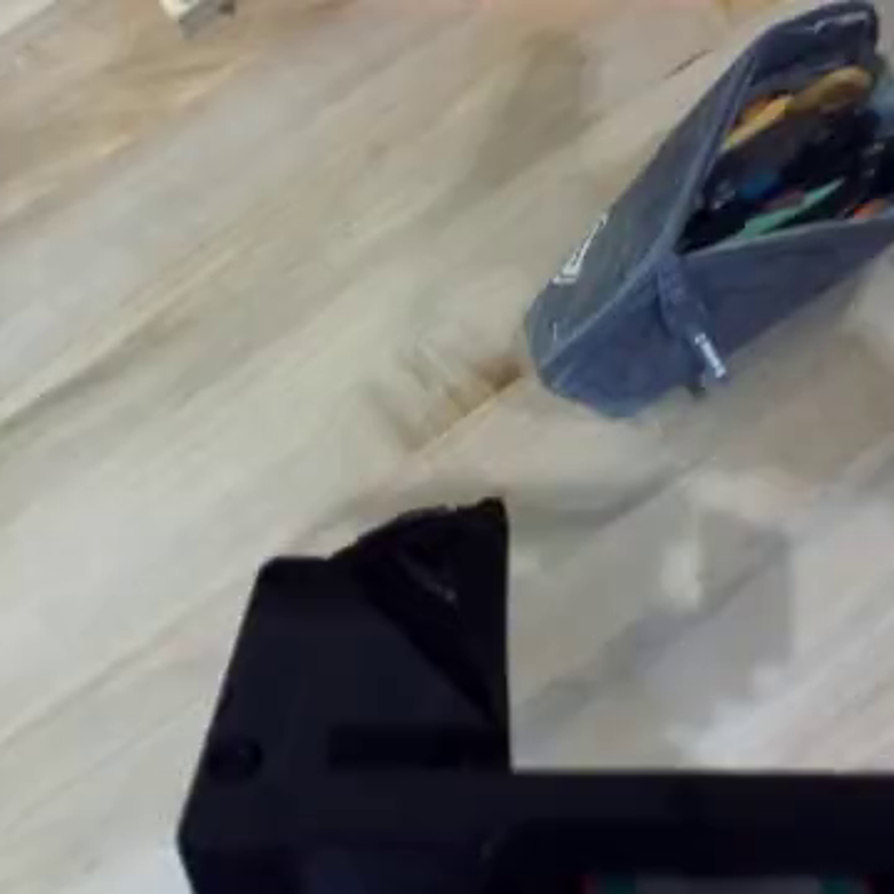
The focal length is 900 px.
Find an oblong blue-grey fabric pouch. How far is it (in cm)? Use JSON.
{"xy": [646, 311], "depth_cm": 40.7}
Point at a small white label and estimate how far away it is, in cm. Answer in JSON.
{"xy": [569, 274], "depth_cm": 44.0}
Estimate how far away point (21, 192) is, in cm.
48.7
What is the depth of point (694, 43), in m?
0.500
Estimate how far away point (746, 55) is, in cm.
40.5
